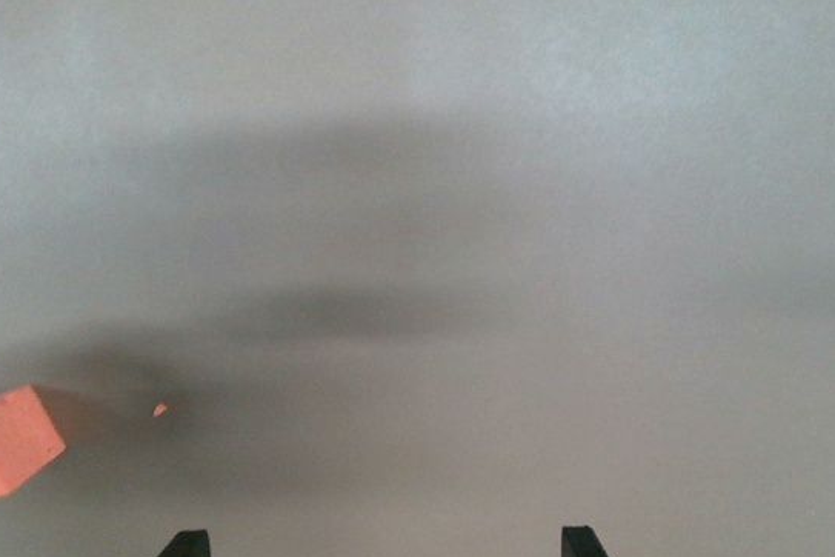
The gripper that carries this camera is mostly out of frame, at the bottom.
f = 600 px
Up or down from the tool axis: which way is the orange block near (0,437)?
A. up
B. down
B
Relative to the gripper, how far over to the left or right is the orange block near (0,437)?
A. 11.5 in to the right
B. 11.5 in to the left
B
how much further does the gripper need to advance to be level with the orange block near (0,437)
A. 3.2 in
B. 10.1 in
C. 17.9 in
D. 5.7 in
B
